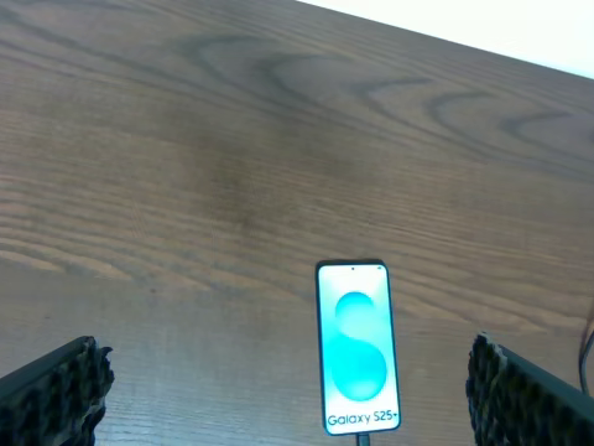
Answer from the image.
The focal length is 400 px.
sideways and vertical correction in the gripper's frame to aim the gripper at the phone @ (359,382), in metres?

right by 0.063 m, then down by 0.230 m

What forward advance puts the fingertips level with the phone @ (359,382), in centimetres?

20.5 cm

